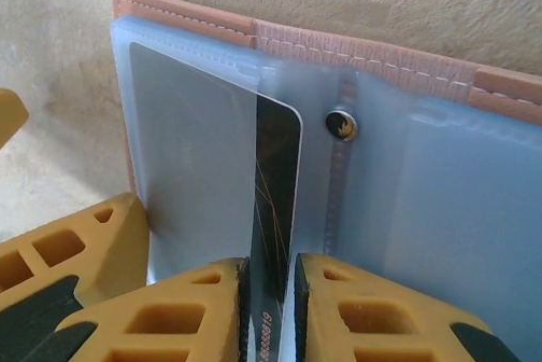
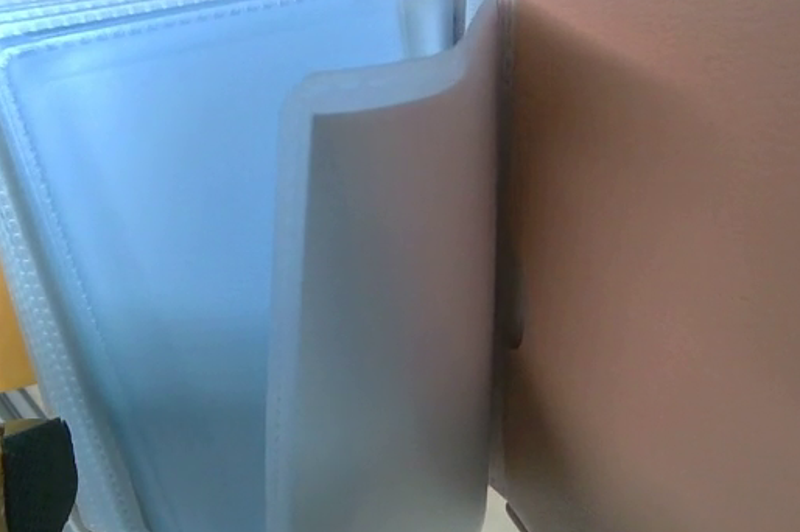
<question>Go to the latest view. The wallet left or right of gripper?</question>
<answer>Right</answer>
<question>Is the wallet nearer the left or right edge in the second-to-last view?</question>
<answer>Right</answer>
